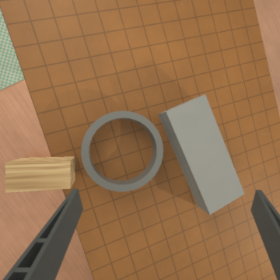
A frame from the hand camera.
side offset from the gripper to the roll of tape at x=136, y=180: left: 3.7 cm
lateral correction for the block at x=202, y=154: right: 4.1 cm
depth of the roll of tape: 26.9 cm
